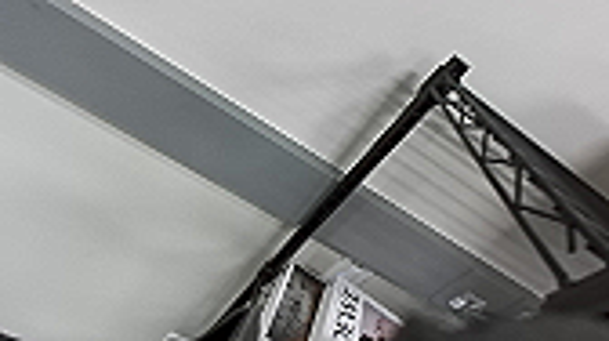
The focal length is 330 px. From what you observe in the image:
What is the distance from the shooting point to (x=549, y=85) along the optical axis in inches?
18.05

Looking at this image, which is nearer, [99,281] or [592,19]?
[592,19]

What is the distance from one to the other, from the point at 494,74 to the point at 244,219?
19.19 inches

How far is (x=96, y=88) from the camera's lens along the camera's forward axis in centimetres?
49.7

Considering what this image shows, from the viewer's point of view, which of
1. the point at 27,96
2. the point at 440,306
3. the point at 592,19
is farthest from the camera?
the point at 440,306

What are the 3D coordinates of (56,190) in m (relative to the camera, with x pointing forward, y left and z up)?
(0.675, 0.510, -0.023)

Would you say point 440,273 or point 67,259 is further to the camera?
point 67,259

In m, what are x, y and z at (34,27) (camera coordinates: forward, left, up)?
(0.451, 0.372, 0.213)

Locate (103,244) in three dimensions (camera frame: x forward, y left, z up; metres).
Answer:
(0.748, 0.455, -0.151)

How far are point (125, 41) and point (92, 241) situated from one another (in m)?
0.504

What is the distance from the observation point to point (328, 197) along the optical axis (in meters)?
0.532

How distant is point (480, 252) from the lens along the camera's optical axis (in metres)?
0.635

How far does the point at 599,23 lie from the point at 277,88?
1.405ft

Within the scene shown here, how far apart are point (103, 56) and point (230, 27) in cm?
19.1

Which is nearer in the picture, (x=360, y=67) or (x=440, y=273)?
(x=360, y=67)

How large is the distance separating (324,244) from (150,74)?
0.419 m

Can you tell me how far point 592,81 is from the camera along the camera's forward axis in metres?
0.453

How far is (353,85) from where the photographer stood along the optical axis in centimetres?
47.9

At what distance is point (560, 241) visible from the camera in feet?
1.938

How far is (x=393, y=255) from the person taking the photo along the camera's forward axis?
638mm

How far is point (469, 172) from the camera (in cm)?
55.7

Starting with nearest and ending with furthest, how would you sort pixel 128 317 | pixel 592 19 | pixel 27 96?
pixel 592 19, pixel 27 96, pixel 128 317

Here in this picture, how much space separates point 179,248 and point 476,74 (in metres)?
0.655
